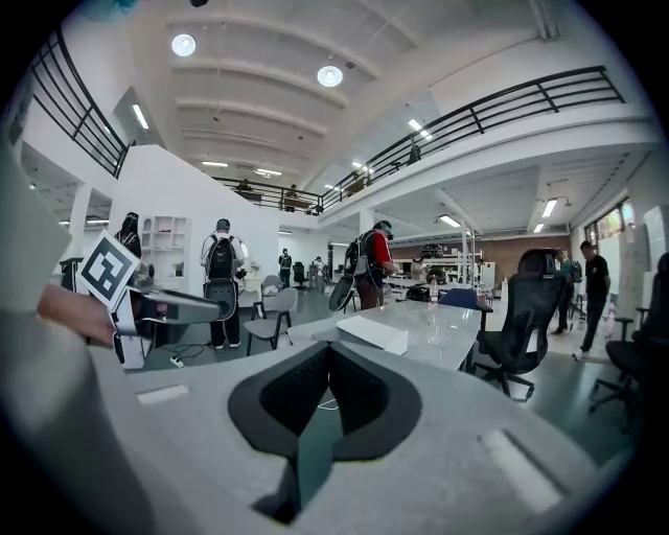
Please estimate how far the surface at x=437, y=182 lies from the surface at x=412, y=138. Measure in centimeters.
130.1
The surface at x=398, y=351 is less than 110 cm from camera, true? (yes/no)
yes
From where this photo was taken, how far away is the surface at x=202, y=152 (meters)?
4.904
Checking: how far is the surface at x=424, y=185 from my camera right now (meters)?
2.239
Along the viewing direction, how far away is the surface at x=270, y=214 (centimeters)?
344.1
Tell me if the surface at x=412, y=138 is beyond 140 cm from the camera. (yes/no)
yes
